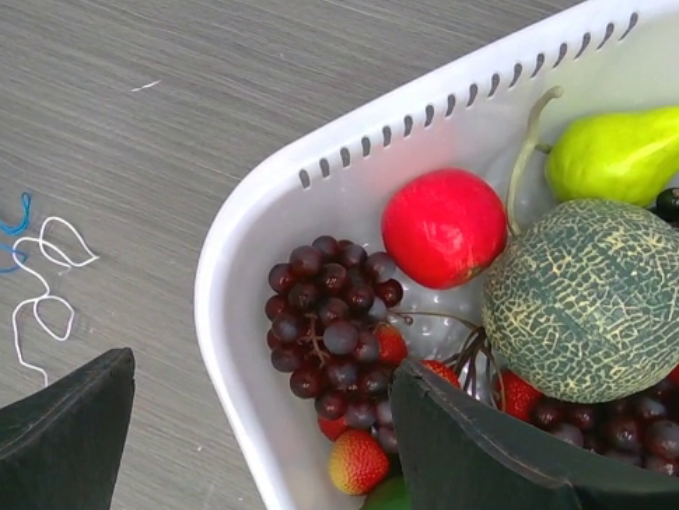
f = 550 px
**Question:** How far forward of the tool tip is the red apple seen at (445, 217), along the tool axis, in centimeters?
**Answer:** 17.4 centimeters

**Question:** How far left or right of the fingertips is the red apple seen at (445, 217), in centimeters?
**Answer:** Right 11.1 centimeters

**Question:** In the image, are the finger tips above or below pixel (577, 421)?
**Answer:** Above

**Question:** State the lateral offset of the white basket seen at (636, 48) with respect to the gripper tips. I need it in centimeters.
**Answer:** Right 19.3 centimeters

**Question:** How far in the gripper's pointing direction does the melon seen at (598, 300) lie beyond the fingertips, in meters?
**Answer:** 0.098 meters

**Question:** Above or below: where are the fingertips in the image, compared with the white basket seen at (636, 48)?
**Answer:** Below

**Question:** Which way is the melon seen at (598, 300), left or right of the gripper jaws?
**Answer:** Right

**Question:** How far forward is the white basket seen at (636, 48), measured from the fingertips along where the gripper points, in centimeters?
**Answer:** 20.2 centimeters

